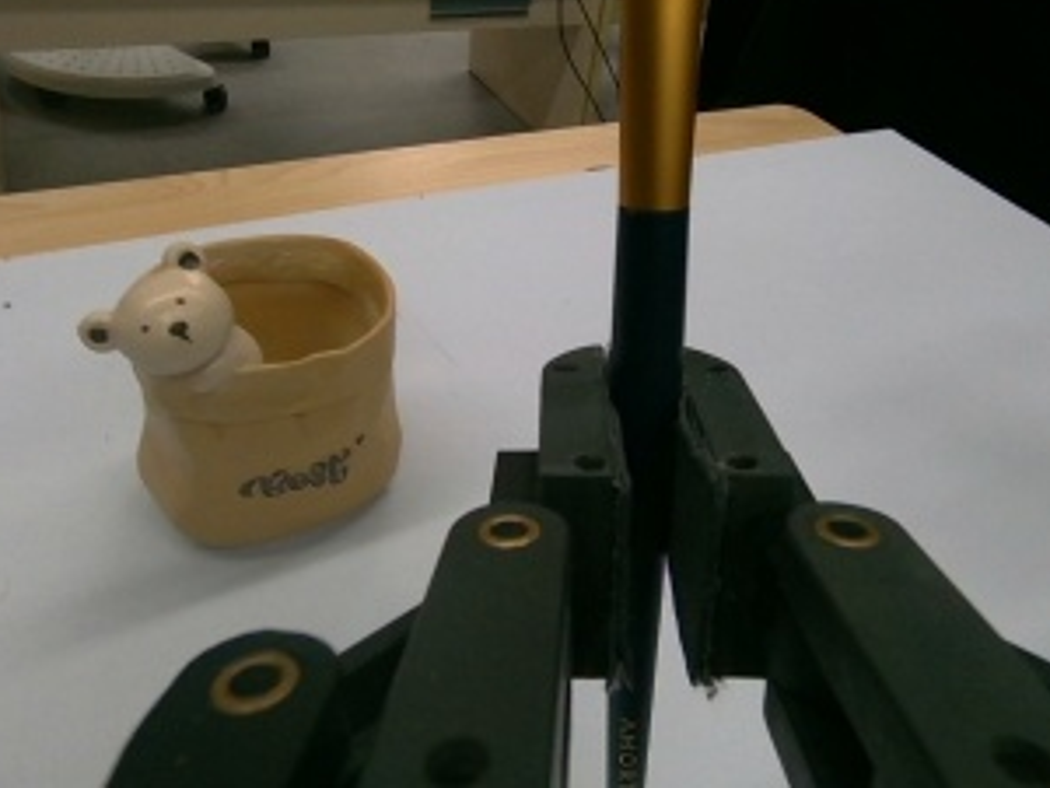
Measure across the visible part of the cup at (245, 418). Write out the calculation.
Physical span ≈ 9.9 cm
Opposite edges: (229, 238), (257, 545)
Span in the image = √((257 − 229)² + (545 − 238)²) = 308 px
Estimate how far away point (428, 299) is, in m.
0.36
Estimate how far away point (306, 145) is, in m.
1.65
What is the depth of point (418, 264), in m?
0.38
